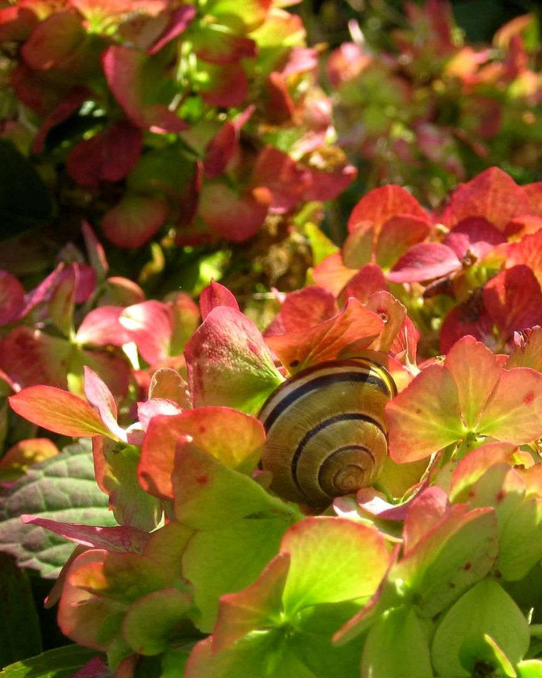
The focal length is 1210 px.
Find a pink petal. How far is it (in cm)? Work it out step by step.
Location: (94, 534)
Opposite edges: (21, 519), (145, 542)
Apparent span = sqrt((145 - 21)^2 + (542 - 519)^2) = 126 px
Actual span: about 1.6 cm
Distance from the camera = focal length * actual span / apparent span = 1210 * 1.6 / 126 = 15.4 cm
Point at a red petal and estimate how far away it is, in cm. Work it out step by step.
Location: (205, 435)
Opposite edges: (140, 462), (262, 426)
Apparent span = sqrt((262 - 140)^2 + (462 - 426)^2) = 127 px
Actual span: about 1.5 cm
Distance from the camera = focal length * actual span / apparent span = 1210 * 1.5 / 127 = 14.3 cm
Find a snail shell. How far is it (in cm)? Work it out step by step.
Location: (327, 430)
Opposite edges: (286, 498), (370, 358)
Apparent span = sqrt((370 - 286)^2 + (498 - 358)^2) = 163 px
Actual span: about 2.0 cm
Distance from the camera = focal length * actual span / apparent span = 1210 * 2.0 / 163 = 14.8 cm
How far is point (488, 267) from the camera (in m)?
0.195
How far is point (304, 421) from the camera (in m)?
0.151
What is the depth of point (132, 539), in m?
0.156
